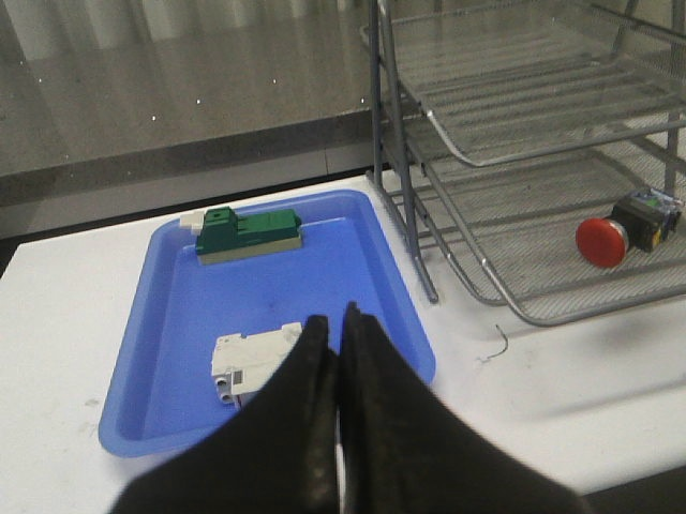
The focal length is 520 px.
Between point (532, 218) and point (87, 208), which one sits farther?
point (87, 208)

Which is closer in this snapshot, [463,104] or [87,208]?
[463,104]

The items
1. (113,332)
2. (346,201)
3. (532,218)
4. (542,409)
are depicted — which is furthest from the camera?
(346,201)

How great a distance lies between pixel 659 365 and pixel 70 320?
0.55 metres

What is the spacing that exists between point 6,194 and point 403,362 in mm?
718

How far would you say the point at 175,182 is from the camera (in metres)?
0.70

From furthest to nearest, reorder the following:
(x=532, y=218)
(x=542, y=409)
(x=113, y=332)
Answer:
(x=532, y=218)
(x=113, y=332)
(x=542, y=409)

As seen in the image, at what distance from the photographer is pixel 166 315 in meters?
0.53

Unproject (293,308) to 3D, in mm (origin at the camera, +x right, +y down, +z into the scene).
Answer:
(-50, 75, 521)

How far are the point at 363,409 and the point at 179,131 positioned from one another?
0.68 m

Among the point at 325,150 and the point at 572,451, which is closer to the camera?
the point at 572,451

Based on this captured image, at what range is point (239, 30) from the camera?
116.4cm

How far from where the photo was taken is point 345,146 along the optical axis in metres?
0.72

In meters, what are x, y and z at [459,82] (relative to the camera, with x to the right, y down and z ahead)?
(0.123, -0.161, 0.563)

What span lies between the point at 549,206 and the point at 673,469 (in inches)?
12.09

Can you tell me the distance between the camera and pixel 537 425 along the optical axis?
0.39 meters

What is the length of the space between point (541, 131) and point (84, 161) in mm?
536

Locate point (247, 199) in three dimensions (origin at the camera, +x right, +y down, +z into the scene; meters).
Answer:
(-0.133, -0.046, 0.725)

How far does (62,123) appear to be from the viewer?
783mm

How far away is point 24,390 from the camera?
0.48 metres

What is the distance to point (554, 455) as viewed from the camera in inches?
14.46

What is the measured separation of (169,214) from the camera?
0.72 m

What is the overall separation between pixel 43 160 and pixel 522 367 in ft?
2.02
